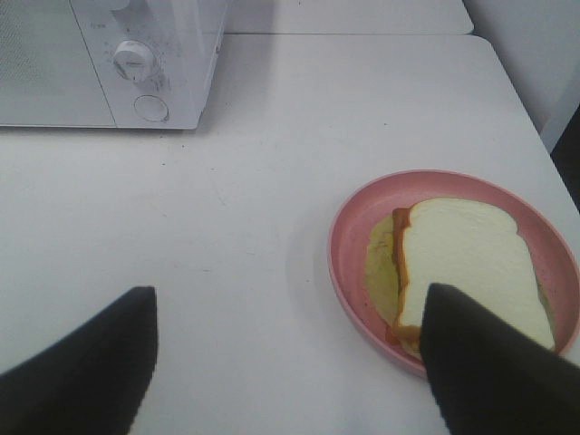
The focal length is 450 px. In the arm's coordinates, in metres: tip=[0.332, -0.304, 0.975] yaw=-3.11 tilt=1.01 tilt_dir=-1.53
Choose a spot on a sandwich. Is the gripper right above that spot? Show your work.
Sandwich: pixel (462, 254)
Going straight down, the gripper lands: below the picture
Error right in the picture ≈ 0.141 m
Error up in the picture ≈ 0.136 m
Picture right, in the arm's axes = (cos(yaw), sin(yaw)) = (cos(-3.11), sin(-3.11)) = (-1.000, -0.032)
Picture up, in the arm's axes = (-sin(yaw), cos(yaw)) = (0.032, -1.000)
Move = error right × picture right + error up × picture up = 0.141 × (-1.000, -0.032) + 0.136 × (0.032, -1.000) = (-0.137, -0.141) m
Target = tip + move = (0.332, -0.304) + (-0.137, -0.141) = (0.195, -0.445) m
Length of the move = √((-0.137)² + (-0.141)²) = 0.197 m
Lined up (within 0.02 m)? 0.197 ≥ 0.02, so no
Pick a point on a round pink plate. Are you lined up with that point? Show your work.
Round pink plate: pixel (340, 236)
Going straight down, the gripper lands: below the picture
Error right in the picture ≈ 0.051 m
Error up in the picture ≈ 0.175 m
Picture right, in the arm's axes = (cos(yaw), sin(yaw)) = (cos(-3.11), sin(-3.11)) = (-1.000, -0.032)
Picture up, in the arm's axes = (-sin(yaw), cos(yaw)) = (0.032, -1.000)
Move = error right × picture right + error up × picture up = 0.051 × (-1.000, -0.032) + 0.175 × (0.032, -1.000) = (-0.045, -0.177) m
Target = tip + move = (0.332, -0.304) + (-0.045, -0.177) = (0.287, -0.481) m
Length of the move = √((-0.045)² + (-0.177)²) = 0.183 m
Lined up (within 0.02 m)? 0.183 ≥ 0.02, so no
